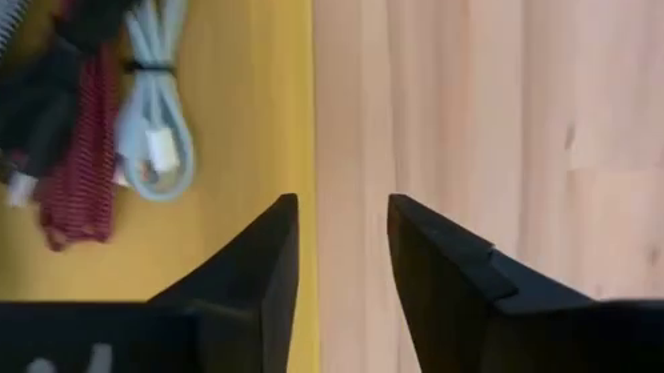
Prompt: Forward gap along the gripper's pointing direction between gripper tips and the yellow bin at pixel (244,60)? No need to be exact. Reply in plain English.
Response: For the fingertips to be even with the yellow bin at pixel (244,60), the arm must advance 3 in.

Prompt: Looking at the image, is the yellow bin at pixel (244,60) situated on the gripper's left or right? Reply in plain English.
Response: For alignment with the yellow bin at pixel (244,60), the direction of travel is left.

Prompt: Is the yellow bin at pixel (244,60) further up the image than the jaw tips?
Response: Yes.

